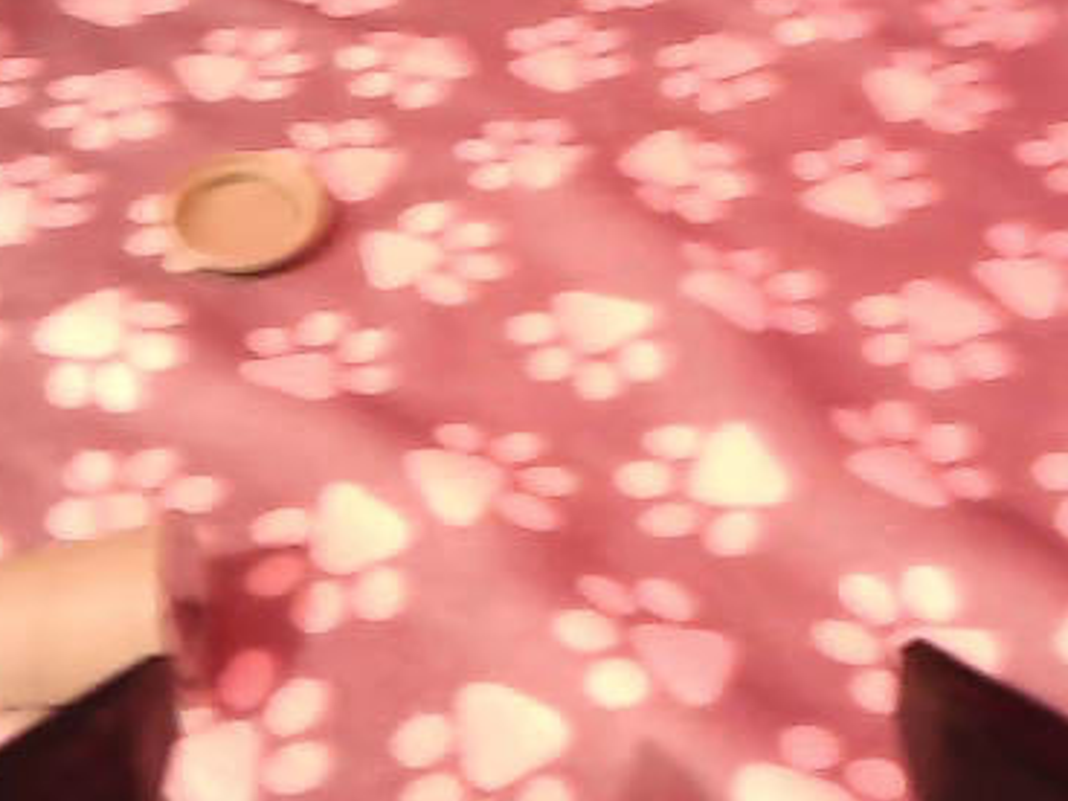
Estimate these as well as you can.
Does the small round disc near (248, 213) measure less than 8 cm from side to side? Yes
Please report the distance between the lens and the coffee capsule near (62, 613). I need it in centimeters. 21.5 cm
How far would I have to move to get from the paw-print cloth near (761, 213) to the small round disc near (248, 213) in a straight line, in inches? 4.9 in
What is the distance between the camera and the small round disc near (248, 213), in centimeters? 31.3 cm
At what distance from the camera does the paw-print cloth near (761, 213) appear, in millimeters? 321 mm
